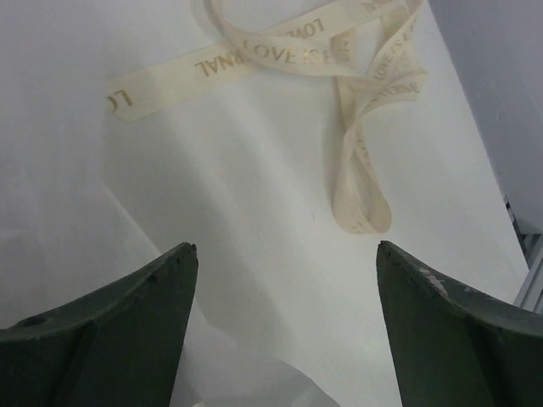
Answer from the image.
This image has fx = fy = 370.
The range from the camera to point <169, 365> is 12 centimetres.
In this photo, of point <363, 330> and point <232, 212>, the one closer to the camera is point <232, 212>.
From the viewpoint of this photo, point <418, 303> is 10 centimetres away.
